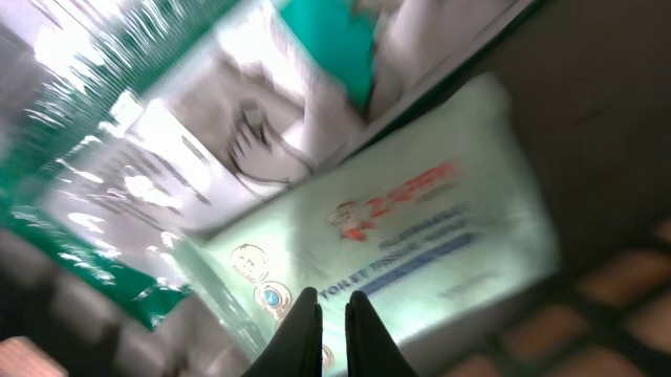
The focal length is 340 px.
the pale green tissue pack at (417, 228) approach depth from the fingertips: 39 mm.
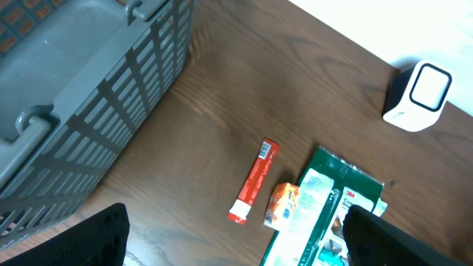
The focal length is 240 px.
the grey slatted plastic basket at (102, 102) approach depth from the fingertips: 133 mm.
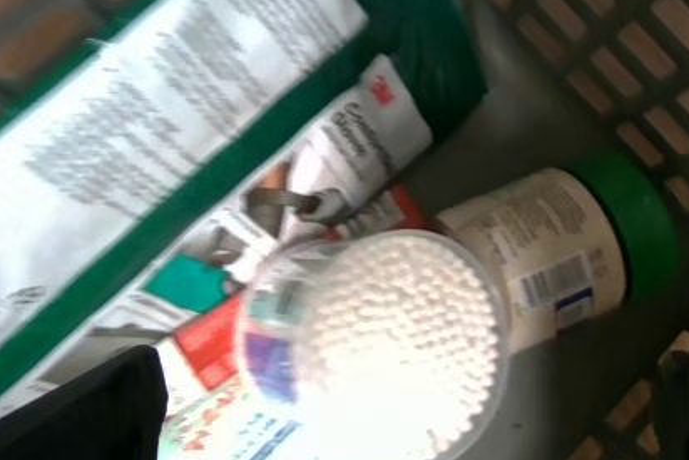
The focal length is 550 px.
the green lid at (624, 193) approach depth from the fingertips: 127 mm.
